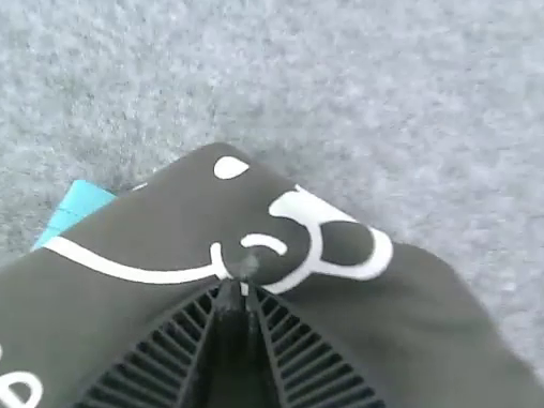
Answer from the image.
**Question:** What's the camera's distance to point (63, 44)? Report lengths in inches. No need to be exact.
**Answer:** 8 inches

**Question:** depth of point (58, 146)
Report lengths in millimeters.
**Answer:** 189 millimeters

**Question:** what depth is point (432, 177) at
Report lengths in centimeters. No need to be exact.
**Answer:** 25 centimeters

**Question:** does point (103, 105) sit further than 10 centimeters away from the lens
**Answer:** yes

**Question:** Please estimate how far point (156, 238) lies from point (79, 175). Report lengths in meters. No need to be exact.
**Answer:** 0.06 meters

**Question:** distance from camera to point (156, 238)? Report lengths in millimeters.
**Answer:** 143 millimeters

